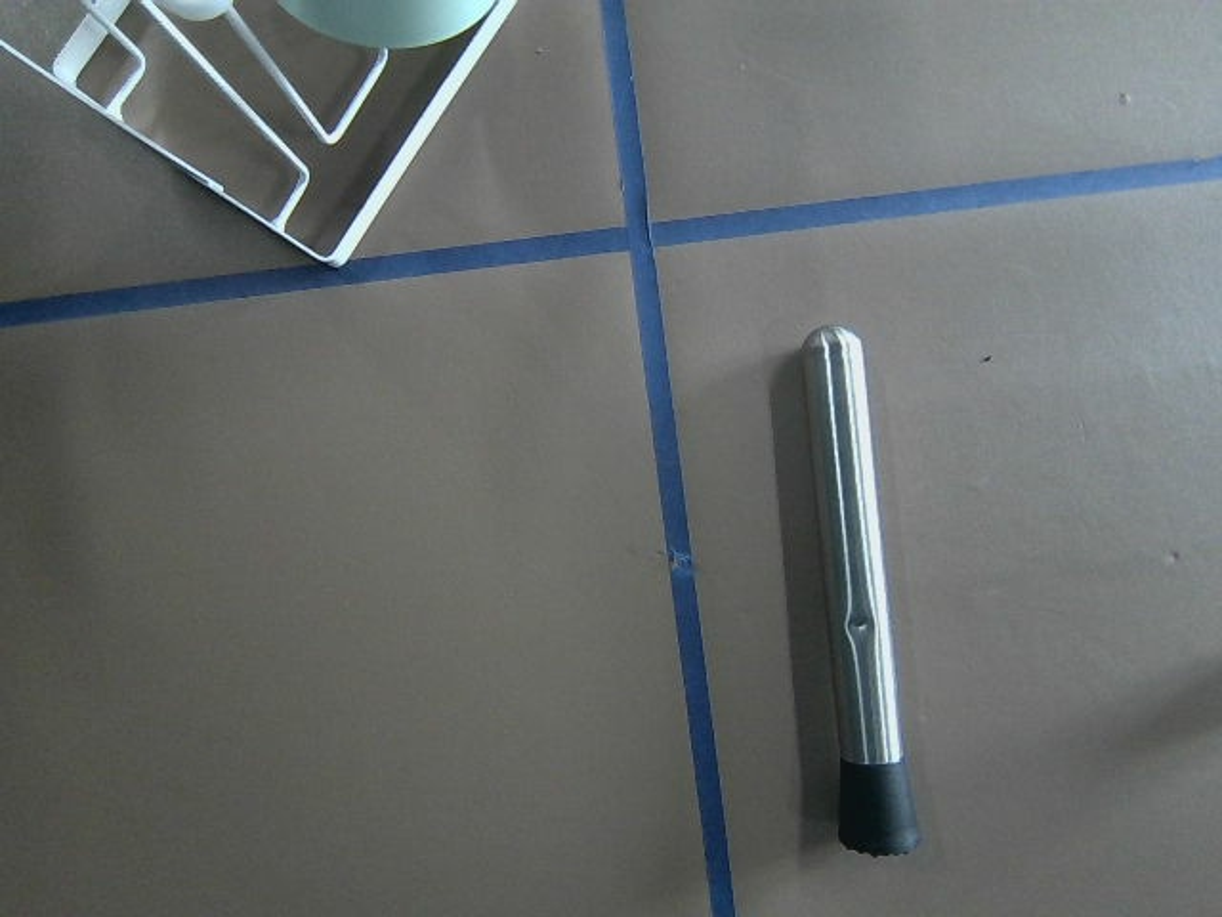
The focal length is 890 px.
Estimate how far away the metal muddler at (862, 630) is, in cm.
35.1
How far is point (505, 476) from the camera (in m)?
0.362
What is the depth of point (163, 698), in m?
0.359
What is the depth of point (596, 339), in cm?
36.1
